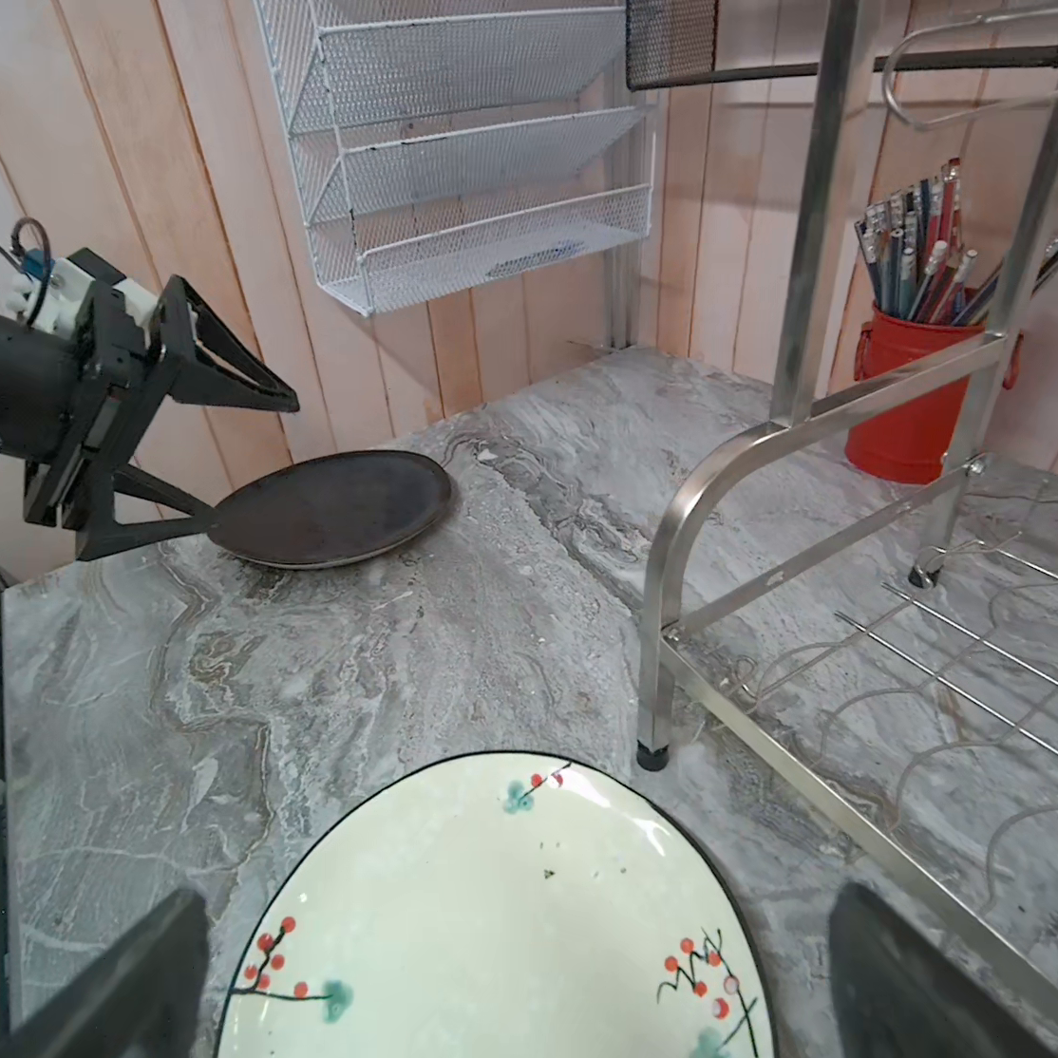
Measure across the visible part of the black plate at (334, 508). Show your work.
Real size ≈ 19.9 cm
Edges: (208, 535), (452, 487)
Size in pixels = √((452 - 208)² + (535 - 487)²) = 249 px
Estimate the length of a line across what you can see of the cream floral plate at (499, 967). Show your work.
Real size ≈ 19.4 cm
Edges: (248, 945), (749, 945)
Size in pixels = 749 - 248 = 501 px
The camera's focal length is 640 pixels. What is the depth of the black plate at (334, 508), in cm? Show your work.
Depth = focal length × real size / size in pixels = 640 × 19.9 / 249 = 51.1 cm
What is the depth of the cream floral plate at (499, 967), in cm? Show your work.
Depth = focal length × real size / size in pixels = 640 × 19.4 / 501 = 24.8 cm
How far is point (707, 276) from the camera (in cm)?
73.2
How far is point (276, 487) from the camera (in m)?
0.57
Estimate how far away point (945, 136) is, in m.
0.51
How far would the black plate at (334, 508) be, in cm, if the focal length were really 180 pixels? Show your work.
Depth = focal length × real size / size in pixels = 180 × 19.9 / 249 = 14.4 cm
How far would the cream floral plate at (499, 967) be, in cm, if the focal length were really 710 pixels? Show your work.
Depth = focal length × real size / size in pixels = 710 × 19.4 / 501 = 27.5 cm
